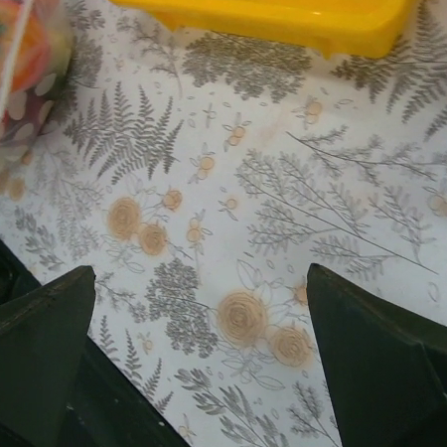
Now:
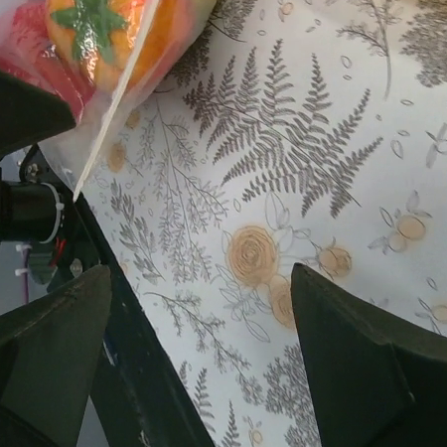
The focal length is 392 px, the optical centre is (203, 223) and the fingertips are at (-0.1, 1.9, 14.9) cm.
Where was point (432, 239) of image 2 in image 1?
[218, 166]
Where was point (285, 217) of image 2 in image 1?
[139, 184]
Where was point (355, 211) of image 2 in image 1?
[177, 165]
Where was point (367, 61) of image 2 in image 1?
[167, 81]
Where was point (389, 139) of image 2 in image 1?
[186, 119]
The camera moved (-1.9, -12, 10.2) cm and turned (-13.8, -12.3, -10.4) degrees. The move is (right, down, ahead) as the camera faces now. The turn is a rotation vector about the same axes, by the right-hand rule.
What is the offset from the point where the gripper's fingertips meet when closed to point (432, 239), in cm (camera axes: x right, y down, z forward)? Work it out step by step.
Match in image 1: (218, 166)
Lens distortion: small
Without the rotation = (218, 166) rotated by (13.8, 12.3, 10.4) degrees = (329, 72)
Parallax in y = 72 - 239 = -167 px
Pixels from centre = 72 - 223 = -151 px
Depth = (focal length × move down - pixels from centre × move ahead) / parallax = (392 × (-12) - (-151) × 10.2) / (-167) = (-4704 - (-1540.2)) / (-167) = -3163.8 / (-167) = 18.9 cm
Right of the camera ≈ 11.2 cm
Down from the camera ≈ 0.8 cm
Offset = (right, down, depth) - fingertips = (11.2, 0.8, 18.9) - (-0.1, 1.9, 14.9) = (11.3, -1.1, 4.0) cm
Would the fingertips close on that exact spot? no
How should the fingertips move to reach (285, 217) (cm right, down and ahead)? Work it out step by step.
Match in image 1: (139, 184)
Lens distortion: small
Without the rotation = (139, 184) rotated by (13.8, 12.3, 10.4) degrees = (240, 82)
Parallax in y = 82 - 217 = -135 px
Pixels from centre = 82 - 223 = -141 px
Depth = (focal length × move down - pixels from centre × move ahead) / parallax = (392 × (-12) - (-141) × 10.2) / (-135) = (-4704 - (-1438.2)) / (-135) = -3265.8 / (-135) = 24.2 cm
Right of the camera = (x - centre x) × depth / focal length = (285 - 203) × 24.2 / 392 = 5.1 cm
Down from the camera = (y - centre y) × depth / focal length = (217 - 223) × 24.2 / 392 = -0.4 cm
Offset = (right, down, depth) - fingertips = (5.1, -0.4, 24.2) - (-0.1, 1.9, 14.9) = (5.2, -2.3, 9.3) cm
Would the fingertips close on that exact spot? no
